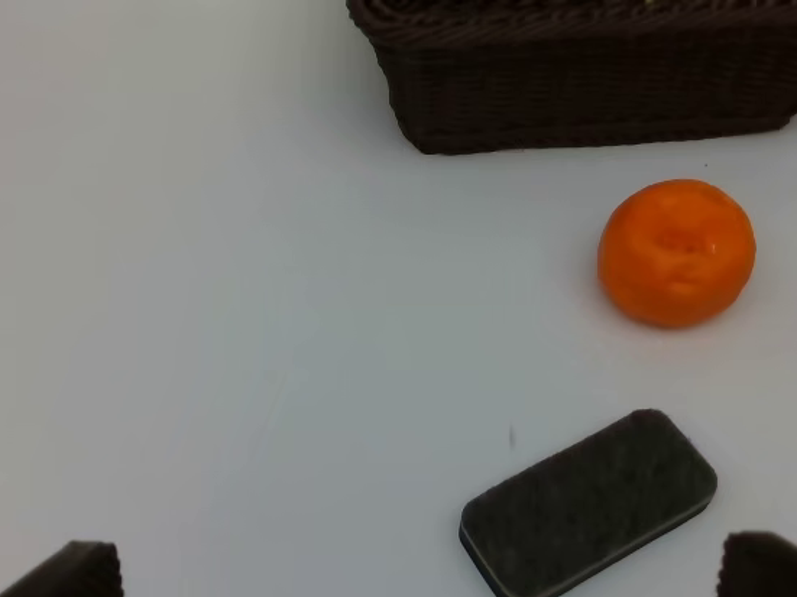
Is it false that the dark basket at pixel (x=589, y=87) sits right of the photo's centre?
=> no
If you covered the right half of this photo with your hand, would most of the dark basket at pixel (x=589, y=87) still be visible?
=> no
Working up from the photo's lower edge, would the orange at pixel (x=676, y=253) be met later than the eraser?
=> yes
